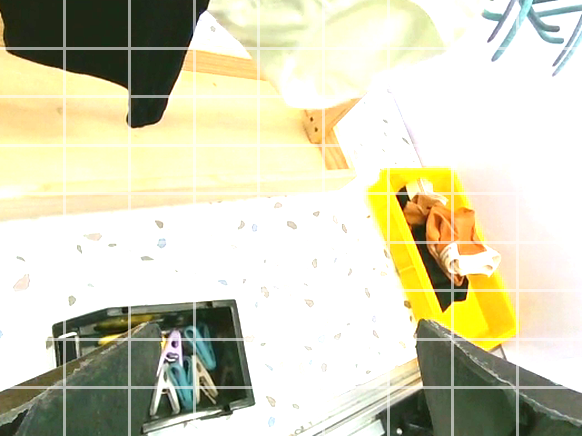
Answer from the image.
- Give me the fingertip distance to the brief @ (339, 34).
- 24.0 centimeters
